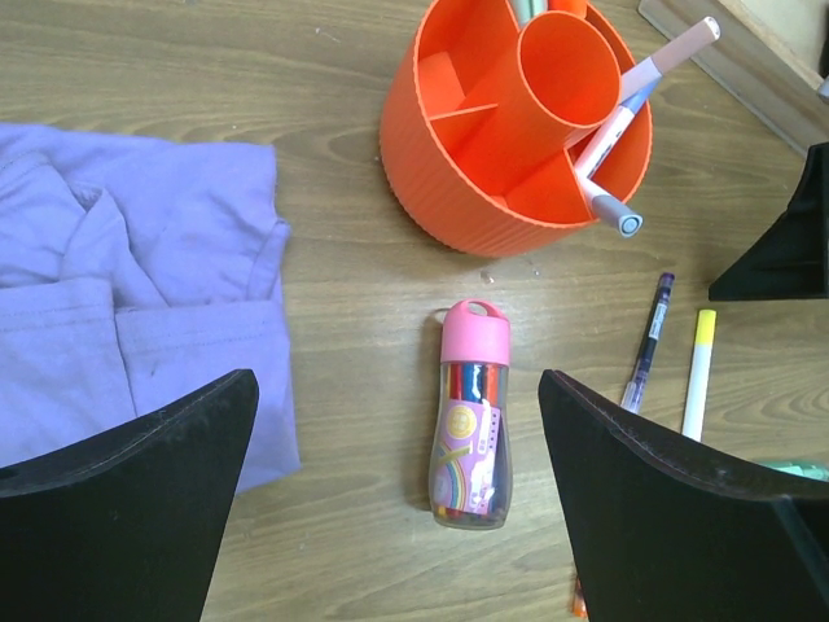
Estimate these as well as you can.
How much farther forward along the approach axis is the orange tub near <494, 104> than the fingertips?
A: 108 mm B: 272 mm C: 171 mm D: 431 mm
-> C: 171 mm
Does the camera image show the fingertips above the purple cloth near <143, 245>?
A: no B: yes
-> A: no
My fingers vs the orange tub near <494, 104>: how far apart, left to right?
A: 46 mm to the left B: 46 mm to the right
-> B: 46 mm to the right
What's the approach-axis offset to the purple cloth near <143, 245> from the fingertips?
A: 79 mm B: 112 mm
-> B: 112 mm
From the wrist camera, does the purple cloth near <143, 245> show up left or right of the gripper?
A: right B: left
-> B: left
